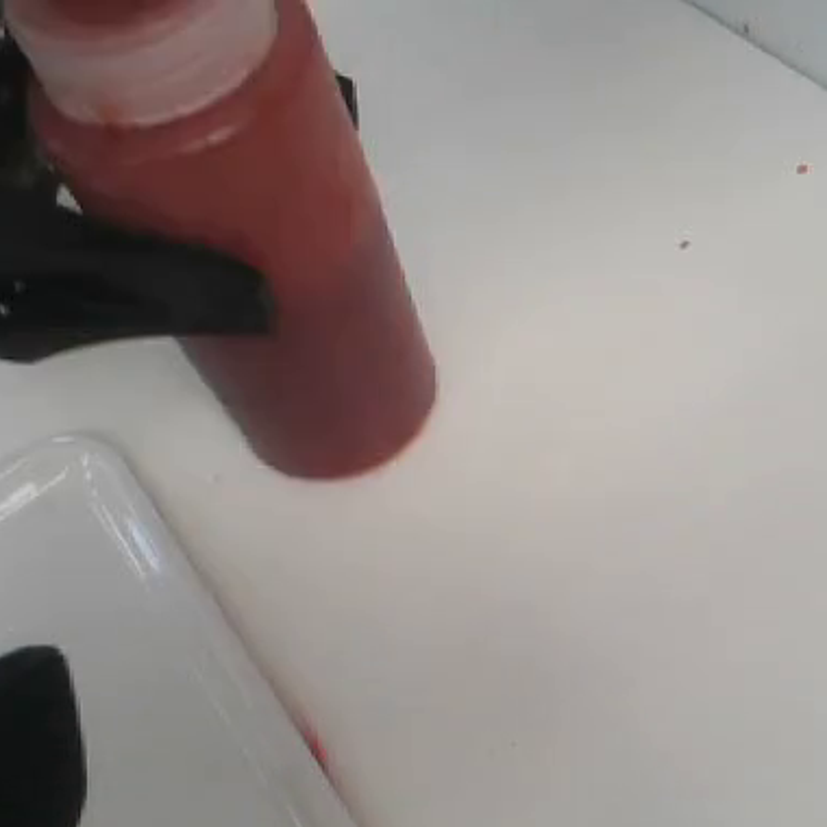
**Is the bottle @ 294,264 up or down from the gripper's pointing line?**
Up

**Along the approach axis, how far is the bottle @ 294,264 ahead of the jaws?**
162 millimeters

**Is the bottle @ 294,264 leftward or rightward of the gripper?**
Left

